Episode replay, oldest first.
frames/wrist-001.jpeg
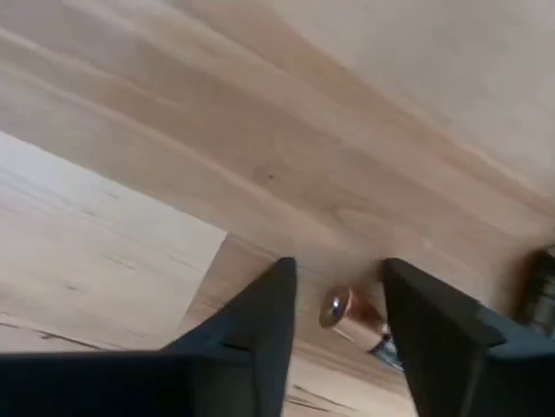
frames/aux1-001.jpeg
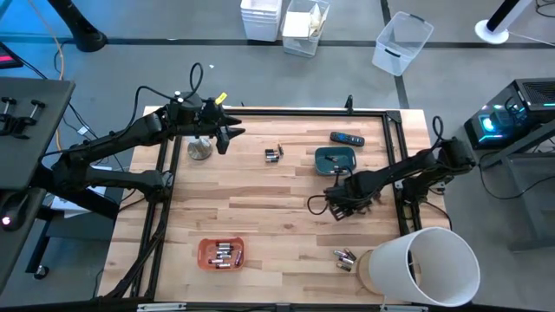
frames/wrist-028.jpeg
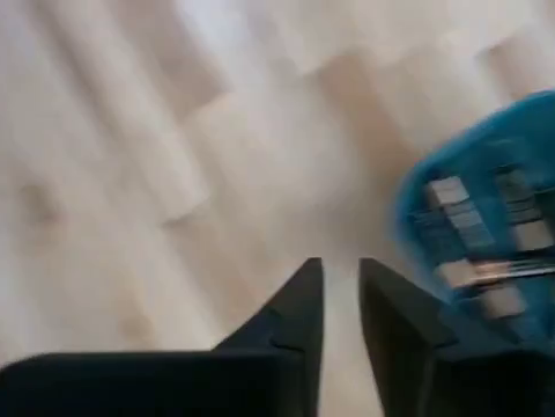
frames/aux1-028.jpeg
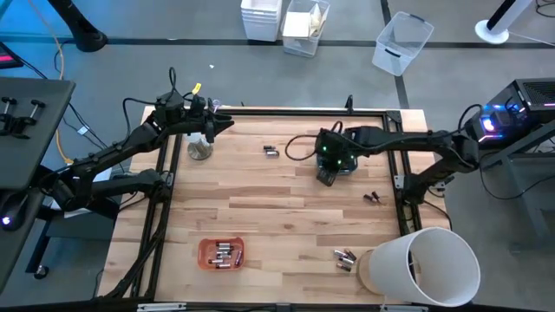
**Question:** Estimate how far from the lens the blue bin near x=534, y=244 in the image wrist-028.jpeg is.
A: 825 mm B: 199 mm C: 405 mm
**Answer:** B

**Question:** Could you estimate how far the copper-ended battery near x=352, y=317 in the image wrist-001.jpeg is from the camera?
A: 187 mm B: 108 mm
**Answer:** B

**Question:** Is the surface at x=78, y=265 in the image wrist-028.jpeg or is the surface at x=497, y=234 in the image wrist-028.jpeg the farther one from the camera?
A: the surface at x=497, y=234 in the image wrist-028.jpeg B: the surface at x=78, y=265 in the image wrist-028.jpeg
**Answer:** B

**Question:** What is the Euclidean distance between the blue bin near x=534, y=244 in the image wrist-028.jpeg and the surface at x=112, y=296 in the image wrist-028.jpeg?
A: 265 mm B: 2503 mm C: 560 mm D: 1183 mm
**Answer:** A

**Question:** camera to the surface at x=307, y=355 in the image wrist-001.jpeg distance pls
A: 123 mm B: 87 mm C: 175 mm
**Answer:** A

